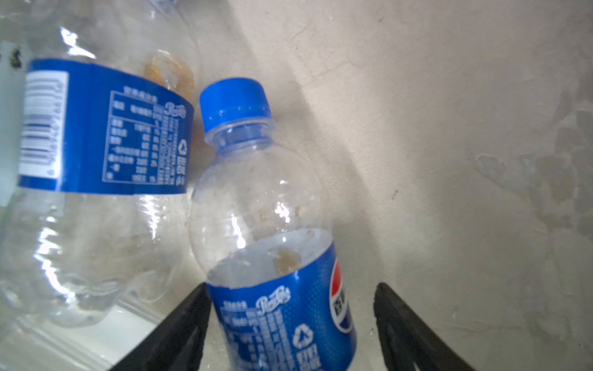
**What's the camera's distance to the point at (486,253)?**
I'd estimate 0.128 m.

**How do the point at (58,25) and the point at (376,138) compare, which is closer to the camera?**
The point at (58,25).

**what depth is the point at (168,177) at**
0.089 m or so.

